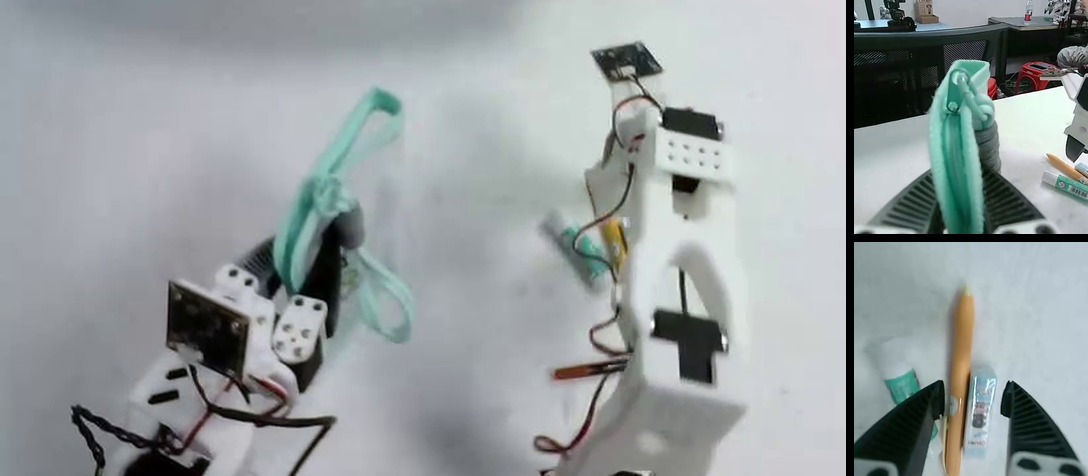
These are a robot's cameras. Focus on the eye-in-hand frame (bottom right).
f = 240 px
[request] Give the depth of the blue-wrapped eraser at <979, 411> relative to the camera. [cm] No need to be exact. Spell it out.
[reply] Fifteen centimetres.
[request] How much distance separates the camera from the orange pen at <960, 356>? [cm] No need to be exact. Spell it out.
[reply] Fifteen centimetres.
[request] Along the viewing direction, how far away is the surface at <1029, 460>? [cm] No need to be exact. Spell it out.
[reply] Eight centimetres.
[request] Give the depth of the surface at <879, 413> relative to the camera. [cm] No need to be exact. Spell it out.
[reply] Sixteen centimetres.
